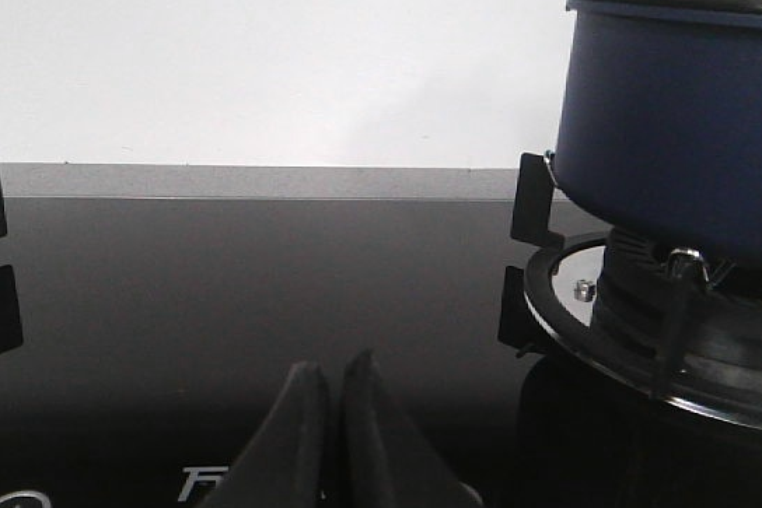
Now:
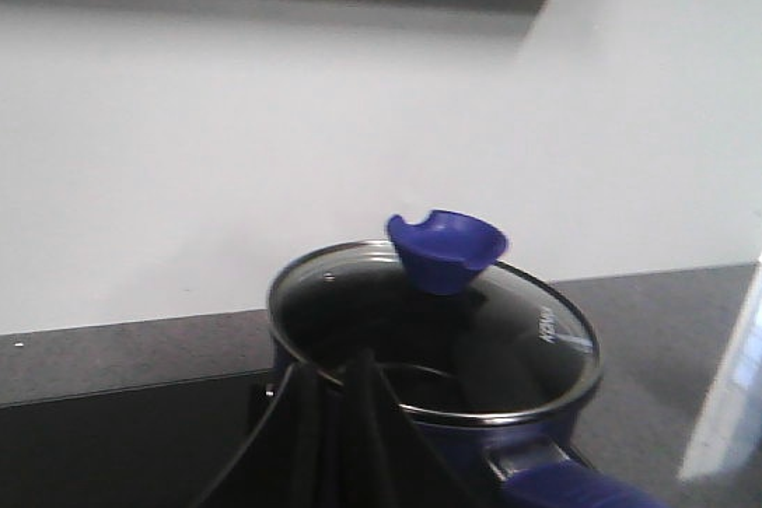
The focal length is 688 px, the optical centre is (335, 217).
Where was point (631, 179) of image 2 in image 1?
out of view
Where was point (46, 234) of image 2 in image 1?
[294, 58]
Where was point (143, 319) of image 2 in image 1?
[379, 166]
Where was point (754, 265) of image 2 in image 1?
out of view
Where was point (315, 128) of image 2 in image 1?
out of view
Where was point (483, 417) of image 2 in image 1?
out of view
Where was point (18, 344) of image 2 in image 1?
[262, 172]
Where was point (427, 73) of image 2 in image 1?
out of view
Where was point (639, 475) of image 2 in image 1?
out of view
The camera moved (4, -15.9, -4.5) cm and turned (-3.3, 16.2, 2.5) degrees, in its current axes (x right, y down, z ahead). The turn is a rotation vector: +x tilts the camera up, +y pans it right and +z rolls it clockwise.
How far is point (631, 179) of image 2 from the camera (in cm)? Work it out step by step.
In image 1: out of view, so can't triangulate
Depth ≈ 71.6 cm
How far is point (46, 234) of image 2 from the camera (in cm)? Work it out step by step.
In image 1: (294, 58)
Lens distortion: small
Corrected for the turn = (294, 58) rotated by (3.3, -16.2, -2.5) degrees = (79, 11)
Shift in y = 11 - 234 = -223 px
Pixels from centre = 11 - 217 = -206 px
Depth = (focal length × move down - pixels from centre × move ahead) / shift = (688 × (-15.9) - (-206) × (-4.5)) / (-223) = (-10939.2 - 927) / (-223) = -11866.2 / (-223) = 53.2 cm
